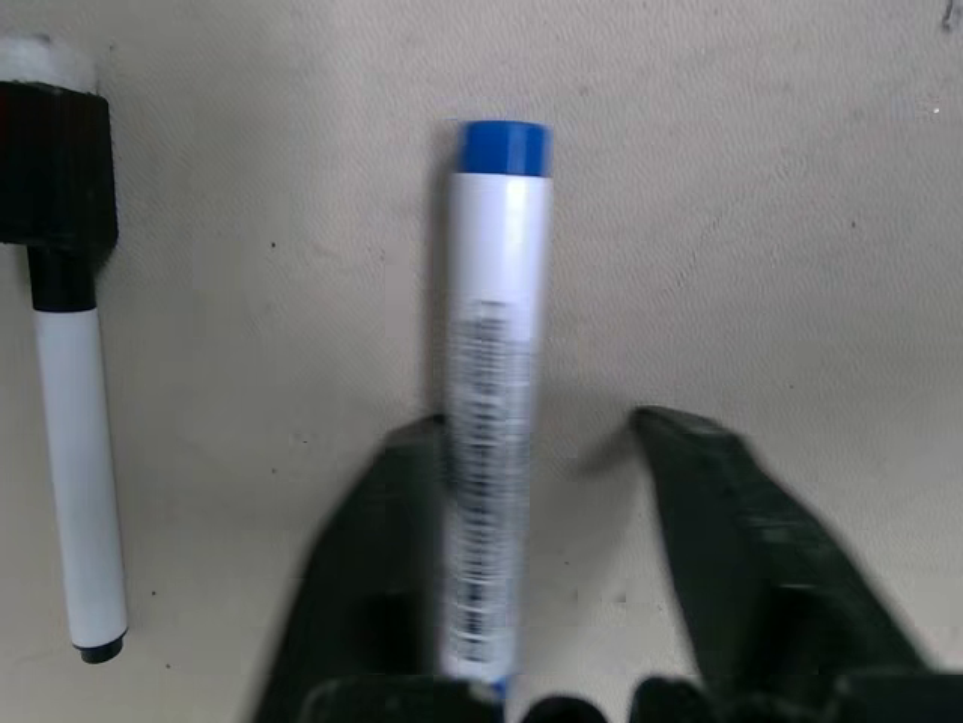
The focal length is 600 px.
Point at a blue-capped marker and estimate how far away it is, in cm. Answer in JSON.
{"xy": [494, 392], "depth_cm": 9.7}
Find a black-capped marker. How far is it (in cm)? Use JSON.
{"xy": [74, 437], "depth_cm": 11.0}
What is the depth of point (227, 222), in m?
0.100
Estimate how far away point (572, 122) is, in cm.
9.5
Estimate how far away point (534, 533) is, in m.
0.116
